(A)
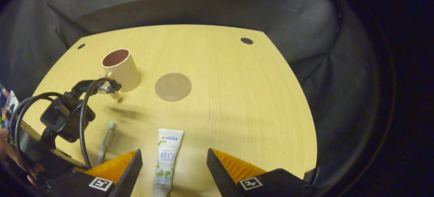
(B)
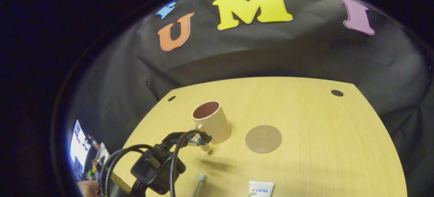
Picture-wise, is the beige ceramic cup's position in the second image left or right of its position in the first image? right
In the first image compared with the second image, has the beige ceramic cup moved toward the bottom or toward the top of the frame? toward the top
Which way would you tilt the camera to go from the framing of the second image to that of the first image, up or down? down
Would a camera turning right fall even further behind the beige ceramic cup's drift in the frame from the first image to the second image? no
